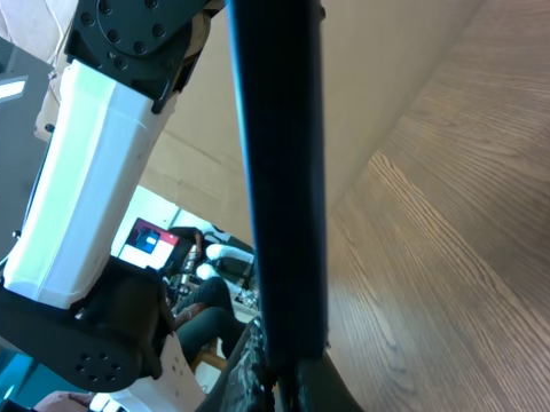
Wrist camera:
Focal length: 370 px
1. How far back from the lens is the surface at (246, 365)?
0.069 m, roughly.
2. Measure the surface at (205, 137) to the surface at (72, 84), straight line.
My estimate is 0.648 m.
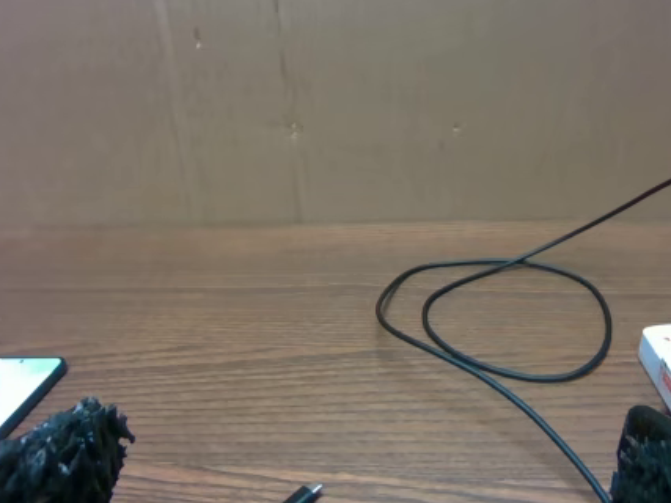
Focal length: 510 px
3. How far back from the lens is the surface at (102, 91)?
0.634 m, roughly.
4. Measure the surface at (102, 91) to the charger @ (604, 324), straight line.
My estimate is 0.606 m.
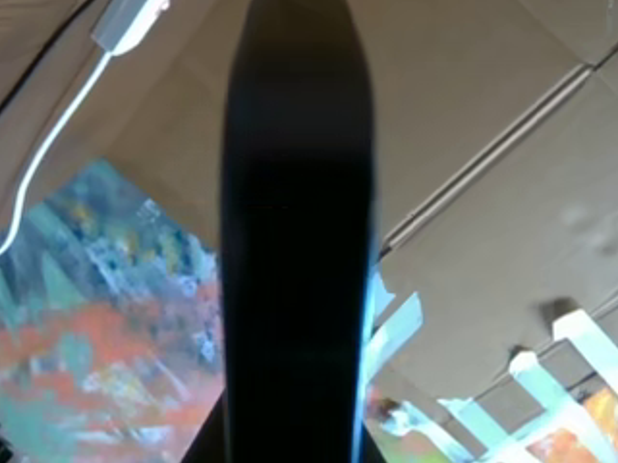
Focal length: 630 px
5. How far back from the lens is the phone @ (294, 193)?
0.047 m, roughly.
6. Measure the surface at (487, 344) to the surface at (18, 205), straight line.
My estimate is 0.747 m.
